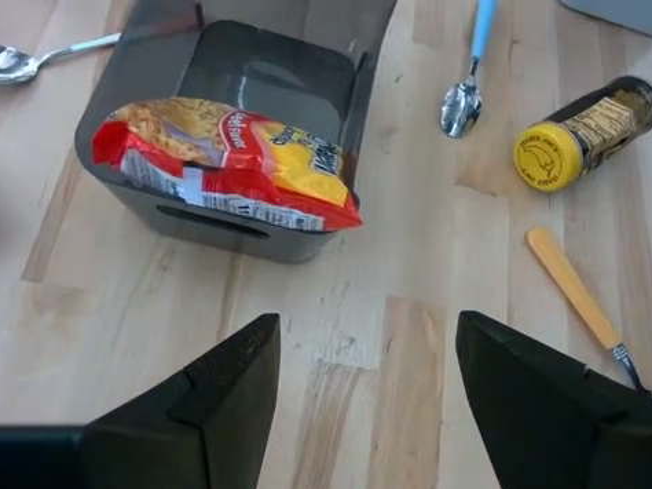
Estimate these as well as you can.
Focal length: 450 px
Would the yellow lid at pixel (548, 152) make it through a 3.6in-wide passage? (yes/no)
Yes
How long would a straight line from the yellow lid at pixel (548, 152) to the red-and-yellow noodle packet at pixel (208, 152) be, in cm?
24.0cm
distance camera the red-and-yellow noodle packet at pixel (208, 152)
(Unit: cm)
18.7cm
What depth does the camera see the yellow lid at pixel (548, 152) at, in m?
0.310m
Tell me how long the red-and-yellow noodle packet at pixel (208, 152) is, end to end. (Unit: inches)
4.1in
